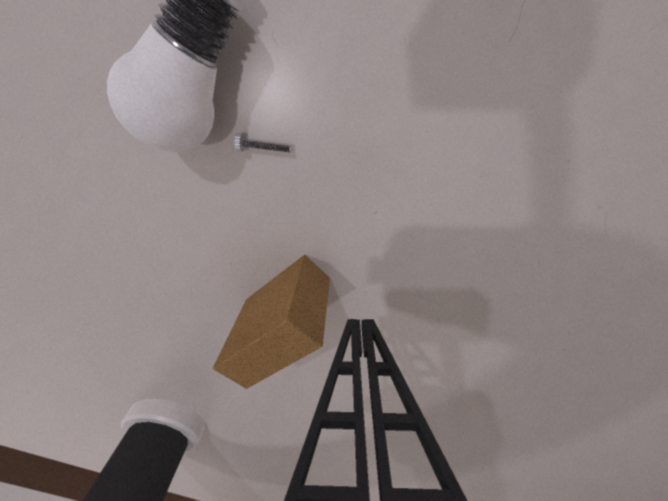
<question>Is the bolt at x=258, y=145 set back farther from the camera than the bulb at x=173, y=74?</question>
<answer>yes</answer>
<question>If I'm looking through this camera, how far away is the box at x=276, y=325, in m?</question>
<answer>Its depth is about 0.142 metres.</answer>
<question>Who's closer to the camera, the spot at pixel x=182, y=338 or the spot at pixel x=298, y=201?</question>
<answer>the spot at pixel x=298, y=201</answer>
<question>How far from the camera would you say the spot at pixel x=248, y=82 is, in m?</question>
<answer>I'd say 0.138 metres.</answer>
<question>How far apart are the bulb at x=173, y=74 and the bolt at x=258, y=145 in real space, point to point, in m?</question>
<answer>Around 0.048 metres, point to point.</answer>
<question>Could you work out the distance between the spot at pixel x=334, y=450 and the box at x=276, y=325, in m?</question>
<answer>The distance is about 0.312 metres.</answer>
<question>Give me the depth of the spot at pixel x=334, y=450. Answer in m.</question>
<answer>Maybe 0.354 metres.</answer>
